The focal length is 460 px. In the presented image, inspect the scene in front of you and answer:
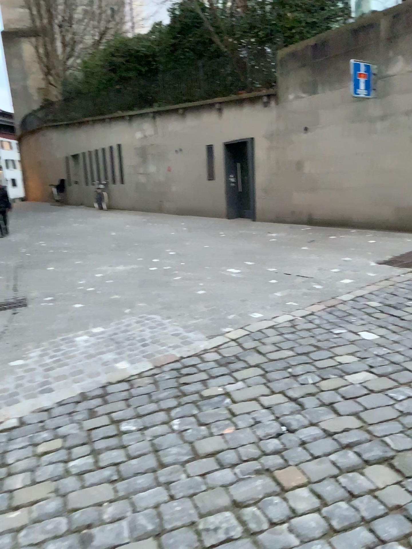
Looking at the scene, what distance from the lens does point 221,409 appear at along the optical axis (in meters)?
2.59

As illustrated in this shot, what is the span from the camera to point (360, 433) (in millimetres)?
2223

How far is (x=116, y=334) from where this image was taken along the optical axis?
396 centimetres

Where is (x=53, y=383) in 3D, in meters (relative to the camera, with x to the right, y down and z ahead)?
(-1.04, 0.80, 3.14)

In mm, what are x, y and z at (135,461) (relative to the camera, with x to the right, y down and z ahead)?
(-336, 927, 2193)

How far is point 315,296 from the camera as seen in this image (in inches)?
178

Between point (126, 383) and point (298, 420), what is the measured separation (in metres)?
1.20

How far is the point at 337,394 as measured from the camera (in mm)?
2609

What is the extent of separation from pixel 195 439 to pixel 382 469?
89cm

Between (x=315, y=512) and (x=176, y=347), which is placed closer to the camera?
(x=315, y=512)

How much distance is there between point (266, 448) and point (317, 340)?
1.40m

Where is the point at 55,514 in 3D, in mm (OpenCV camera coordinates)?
(-620, 1023, 1894)

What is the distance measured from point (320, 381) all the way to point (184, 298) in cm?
227

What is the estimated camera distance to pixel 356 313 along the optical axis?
3.98m

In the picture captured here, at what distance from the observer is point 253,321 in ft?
13.1

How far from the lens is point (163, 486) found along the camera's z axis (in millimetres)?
1995

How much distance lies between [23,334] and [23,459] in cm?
207

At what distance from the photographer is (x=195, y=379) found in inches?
118

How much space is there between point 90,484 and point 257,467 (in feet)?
2.49
